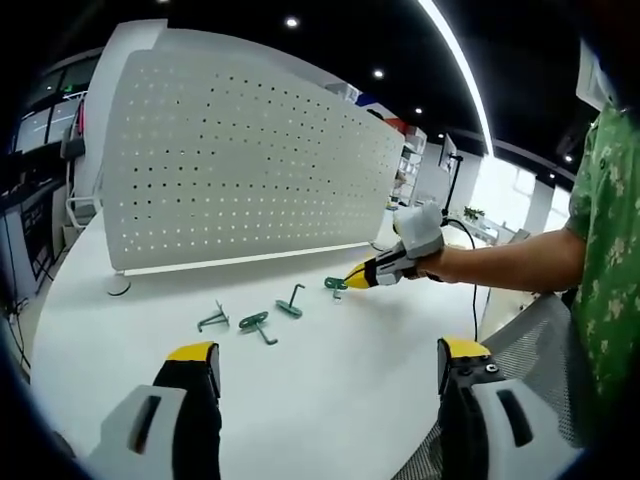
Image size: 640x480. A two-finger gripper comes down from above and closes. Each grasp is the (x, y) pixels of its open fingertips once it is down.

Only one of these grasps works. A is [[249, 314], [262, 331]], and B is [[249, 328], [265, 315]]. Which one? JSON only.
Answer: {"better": "A", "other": "slips"}

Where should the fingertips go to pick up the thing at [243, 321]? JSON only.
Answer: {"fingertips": [[242, 311], [270, 334]]}

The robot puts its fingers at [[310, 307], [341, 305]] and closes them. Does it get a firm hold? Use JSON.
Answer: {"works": false, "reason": "misses"}

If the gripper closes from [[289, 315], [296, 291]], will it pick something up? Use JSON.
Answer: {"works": true}

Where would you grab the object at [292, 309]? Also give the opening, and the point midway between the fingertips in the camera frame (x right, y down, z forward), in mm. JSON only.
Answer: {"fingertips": [[279, 309], [305, 295]], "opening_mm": 60, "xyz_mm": [-49, 88, 313]}

